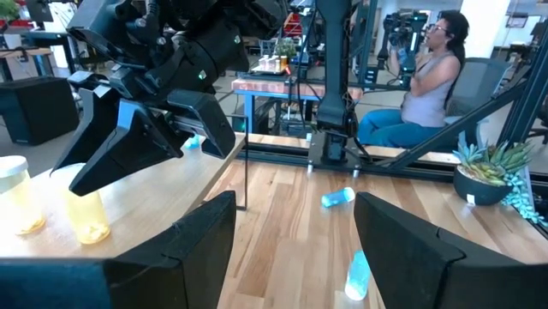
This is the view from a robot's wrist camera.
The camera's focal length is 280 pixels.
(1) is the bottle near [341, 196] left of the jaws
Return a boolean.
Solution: false
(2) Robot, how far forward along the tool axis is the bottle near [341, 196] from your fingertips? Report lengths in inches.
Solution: about 15.1in
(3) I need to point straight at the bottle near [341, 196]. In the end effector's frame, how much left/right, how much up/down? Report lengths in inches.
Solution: 4.5in to the right / 7.9in down
